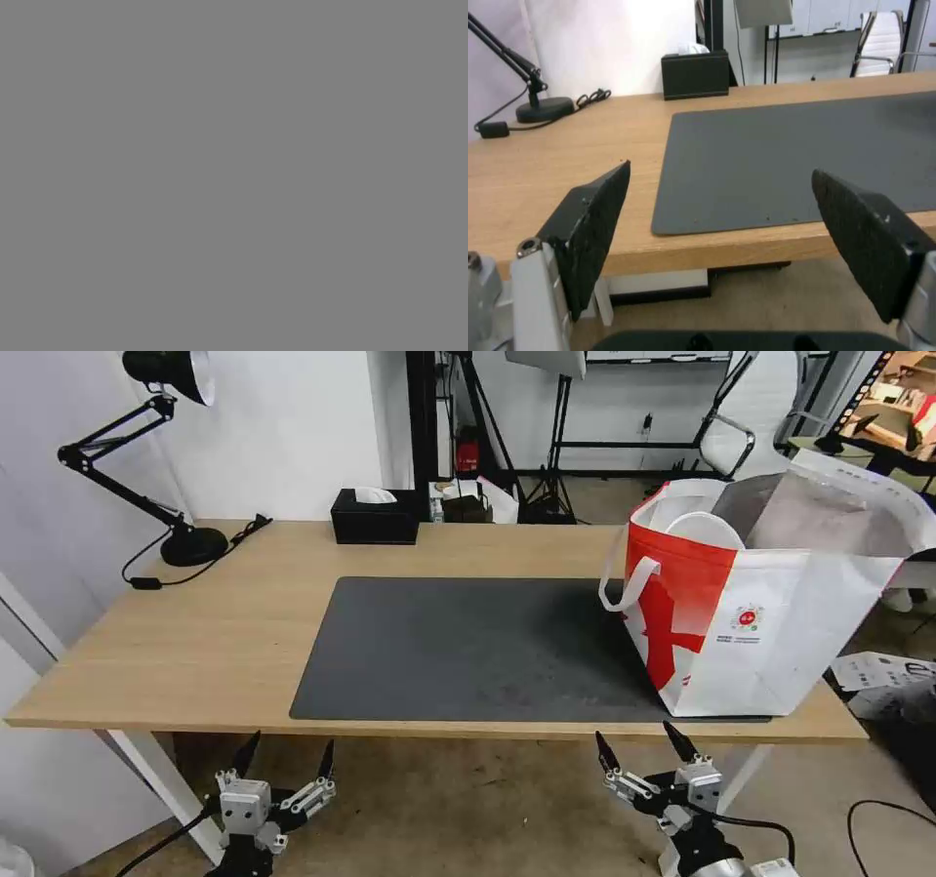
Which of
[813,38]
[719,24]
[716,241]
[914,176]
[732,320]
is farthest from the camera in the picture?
[813,38]

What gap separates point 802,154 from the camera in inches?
14.52

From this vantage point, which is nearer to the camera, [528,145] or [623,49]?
[528,145]

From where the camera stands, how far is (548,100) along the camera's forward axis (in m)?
0.698

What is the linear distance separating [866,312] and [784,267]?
1.272 ft

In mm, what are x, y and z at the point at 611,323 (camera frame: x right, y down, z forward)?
(-433, 533, 1131)

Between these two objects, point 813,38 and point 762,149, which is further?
point 813,38

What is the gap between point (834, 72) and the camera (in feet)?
9.765

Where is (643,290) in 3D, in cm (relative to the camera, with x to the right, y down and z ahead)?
(-29.4, 43.2, 119.3)

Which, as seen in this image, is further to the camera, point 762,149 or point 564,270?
point 762,149

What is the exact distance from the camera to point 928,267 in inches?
2.66

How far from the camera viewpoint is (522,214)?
0.298m

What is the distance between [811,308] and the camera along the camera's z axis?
110.0 centimetres

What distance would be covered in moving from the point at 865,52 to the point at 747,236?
8.773 feet

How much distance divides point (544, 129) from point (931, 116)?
2.780ft

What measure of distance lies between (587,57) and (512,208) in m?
0.612

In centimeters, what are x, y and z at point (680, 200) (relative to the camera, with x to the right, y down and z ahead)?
(-2.7, 2.3, 29.7)

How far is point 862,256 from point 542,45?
982mm

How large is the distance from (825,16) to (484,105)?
3.039 metres

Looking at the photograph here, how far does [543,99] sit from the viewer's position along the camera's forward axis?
2.345 ft

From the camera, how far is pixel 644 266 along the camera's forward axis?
0.251m

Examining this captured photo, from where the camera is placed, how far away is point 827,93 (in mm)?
663

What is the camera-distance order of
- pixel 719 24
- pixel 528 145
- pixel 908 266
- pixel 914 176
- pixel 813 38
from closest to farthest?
pixel 908 266 < pixel 914 176 < pixel 528 145 < pixel 719 24 < pixel 813 38
